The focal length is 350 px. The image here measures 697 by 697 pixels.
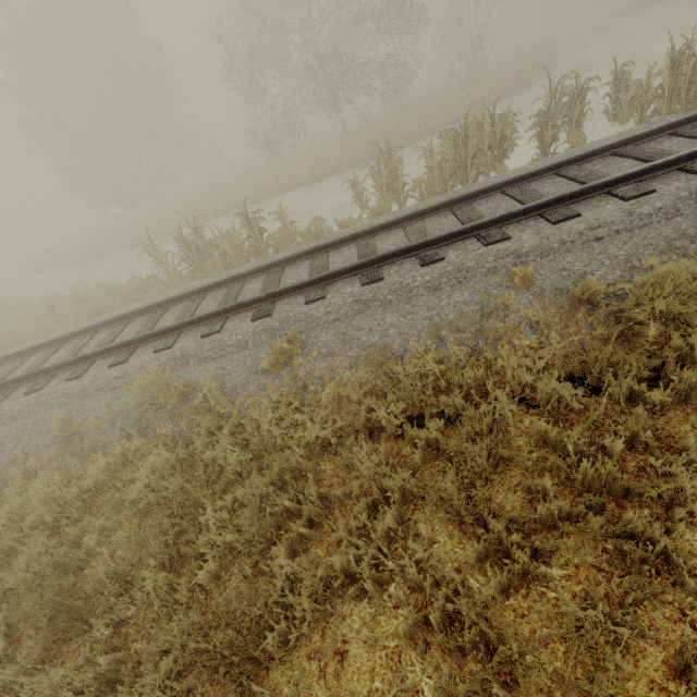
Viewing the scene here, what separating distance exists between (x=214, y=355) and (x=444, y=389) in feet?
12.3

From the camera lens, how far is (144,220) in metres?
26.2

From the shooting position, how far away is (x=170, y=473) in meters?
4.29

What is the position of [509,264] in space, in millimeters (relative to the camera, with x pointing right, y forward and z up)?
(2287, 4961, 1201)

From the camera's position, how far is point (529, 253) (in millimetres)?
4945

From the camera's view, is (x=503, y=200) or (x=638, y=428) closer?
(x=638, y=428)

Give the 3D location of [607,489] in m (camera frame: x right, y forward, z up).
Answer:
(2.09, 2.82, -1.14)

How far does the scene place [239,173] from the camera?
30.1 meters

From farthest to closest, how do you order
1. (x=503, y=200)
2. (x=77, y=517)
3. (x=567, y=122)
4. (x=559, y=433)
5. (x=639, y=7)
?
(x=639, y=7)
(x=567, y=122)
(x=503, y=200)
(x=77, y=517)
(x=559, y=433)

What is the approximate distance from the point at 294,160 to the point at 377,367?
24119 millimetres

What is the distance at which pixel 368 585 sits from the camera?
2684mm

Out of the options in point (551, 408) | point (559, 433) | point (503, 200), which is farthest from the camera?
point (503, 200)

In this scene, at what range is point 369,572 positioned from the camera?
2752mm

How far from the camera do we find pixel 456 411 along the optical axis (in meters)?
3.98

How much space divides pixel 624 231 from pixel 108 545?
7.64 metres

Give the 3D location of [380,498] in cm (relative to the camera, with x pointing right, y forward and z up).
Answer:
(31, 336, -145)

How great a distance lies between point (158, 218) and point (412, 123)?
18237 mm

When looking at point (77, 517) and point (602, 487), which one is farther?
point (77, 517)

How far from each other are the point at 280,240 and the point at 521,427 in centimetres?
790

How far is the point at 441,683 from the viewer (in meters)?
2.34

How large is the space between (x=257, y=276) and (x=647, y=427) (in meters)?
6.84
